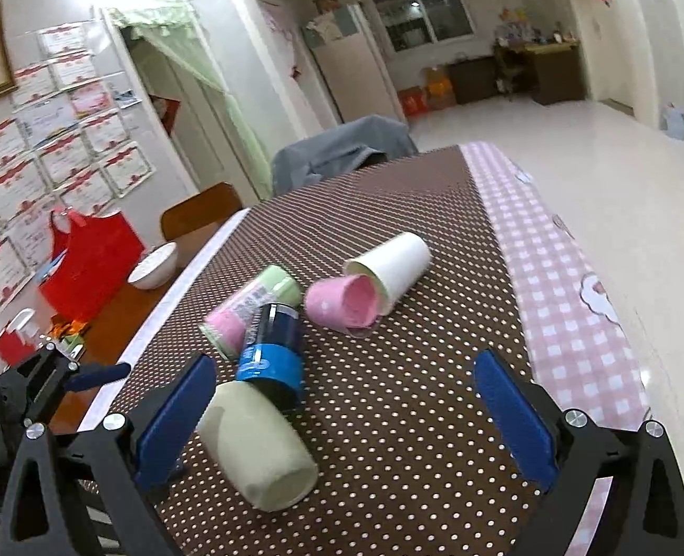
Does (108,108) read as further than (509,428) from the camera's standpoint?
Yes

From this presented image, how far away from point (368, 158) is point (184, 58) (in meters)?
1.692

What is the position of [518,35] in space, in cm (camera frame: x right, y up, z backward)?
(258.8, 350.3, -321.8)

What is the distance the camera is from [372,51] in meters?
3.052

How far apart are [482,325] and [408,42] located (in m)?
5.083

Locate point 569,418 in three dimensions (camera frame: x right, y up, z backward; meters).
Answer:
(0.060, -0.038, -0.065)

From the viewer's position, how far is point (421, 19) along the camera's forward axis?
140.13 inches

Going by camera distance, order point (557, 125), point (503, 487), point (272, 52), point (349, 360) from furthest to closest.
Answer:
1. point (557, 125)
2. point (272, 52)
3. point (349, 360)
4. point (503, 487)

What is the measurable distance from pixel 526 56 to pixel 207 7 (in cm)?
340.4

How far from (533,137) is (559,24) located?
2.111m

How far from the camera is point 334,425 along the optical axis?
0.278 m

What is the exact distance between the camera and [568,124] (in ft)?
7.329

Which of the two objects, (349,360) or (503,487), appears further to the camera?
(349,360)

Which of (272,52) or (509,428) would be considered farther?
(272,52)

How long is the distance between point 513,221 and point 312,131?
2.371 meters

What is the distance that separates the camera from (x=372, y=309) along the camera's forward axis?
0.364 m

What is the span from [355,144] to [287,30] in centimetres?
258.9

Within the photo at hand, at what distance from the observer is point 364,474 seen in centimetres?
22.8

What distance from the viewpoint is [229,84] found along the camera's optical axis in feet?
6.815

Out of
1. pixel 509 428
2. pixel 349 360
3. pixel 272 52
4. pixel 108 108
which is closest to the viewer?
pixel 509 428

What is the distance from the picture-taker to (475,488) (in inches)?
7.23

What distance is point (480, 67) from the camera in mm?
3509

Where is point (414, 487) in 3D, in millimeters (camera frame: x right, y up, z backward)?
(54, -159, -204)
